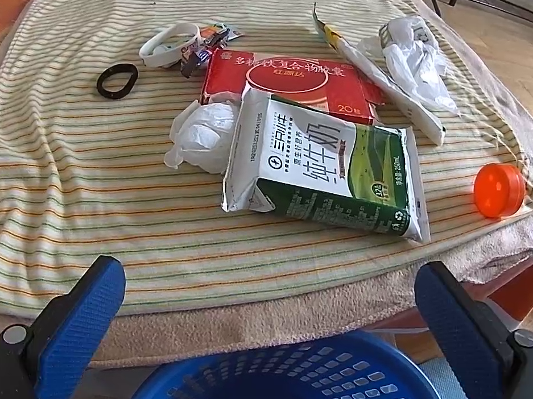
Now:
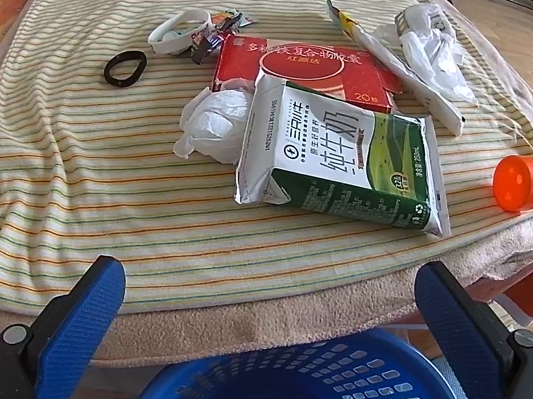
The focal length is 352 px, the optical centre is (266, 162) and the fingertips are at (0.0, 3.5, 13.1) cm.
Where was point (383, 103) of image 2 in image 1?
[365, 115]
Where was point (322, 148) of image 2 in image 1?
[305, 159]
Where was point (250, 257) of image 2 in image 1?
[237, 262]
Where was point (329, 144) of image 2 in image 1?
[312, 155]
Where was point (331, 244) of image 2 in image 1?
[314, 249]
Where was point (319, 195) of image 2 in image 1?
[302, 204]
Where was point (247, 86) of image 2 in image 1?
[234, 98]
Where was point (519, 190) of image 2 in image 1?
[498, 196]
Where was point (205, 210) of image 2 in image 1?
[193, 217]
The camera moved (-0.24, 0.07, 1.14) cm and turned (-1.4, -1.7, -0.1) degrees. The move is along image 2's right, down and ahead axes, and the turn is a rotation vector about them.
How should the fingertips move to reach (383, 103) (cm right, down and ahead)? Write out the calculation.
Match in image 1: (365, 115)
Lens distortion: small
Corrected for the turn = (365, 115) rotated by (1.4, 1.7, 0.1) degrees = (377, 106)
Parallax in x = 377 - 383 = -6 px, too small to triangulate
Estimated depth ≈ 26.2 cm
Right of the camera ≈ 9.2 cm
Down from the camera ≈ -4.6 cm
Offset = (right, down, depth) - fingertips = (9.2, -4.6, 26.2) - (0.0, 3.5, 13.1) = (9.2, -8.1, 13.1) cm
Between the fingers? no
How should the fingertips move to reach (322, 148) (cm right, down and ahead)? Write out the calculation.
Match in image 1: (305, 159)
Lens distortion: small
Corrected for the turn = (305, 159) rotated by (1.4, 1.7, 0.1) degrees = (316, 150)
Parallax in x = 316 - 322 = -6 px, too small to triangulate
Estimated depth ≈ 21.3 cm
Right of the camera = (x - centre x) * depth / focal length = (322 - 266) * 21.3 / 352 = 3.4 cm
Down from the camera = (y - centre y) * depth / focal length = (148 - 162) * 21.3 / 352 = -0.8 cm
Offset = (right, down, depth) - fingertips = (3.4, -0.8, 21.3) - (0.0, 3.5, 13.1) = (3.4, -4.3, 8.2) cm
Between the fingers? no
